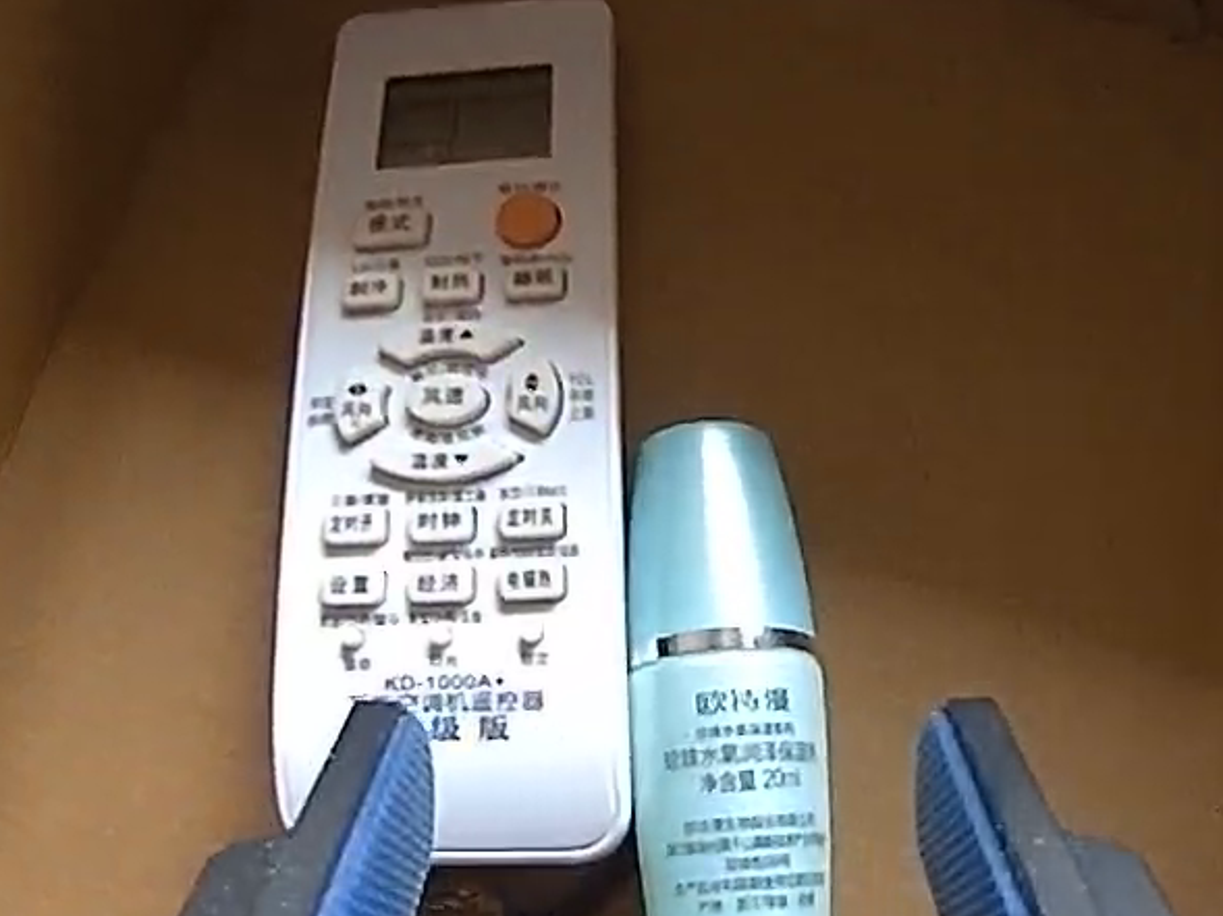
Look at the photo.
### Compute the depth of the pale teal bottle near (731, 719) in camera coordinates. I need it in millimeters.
156 mm

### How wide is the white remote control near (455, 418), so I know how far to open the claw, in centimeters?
4.7 cm

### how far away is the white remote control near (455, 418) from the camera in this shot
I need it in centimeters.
17.3 cm

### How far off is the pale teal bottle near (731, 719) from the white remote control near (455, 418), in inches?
2.2 in

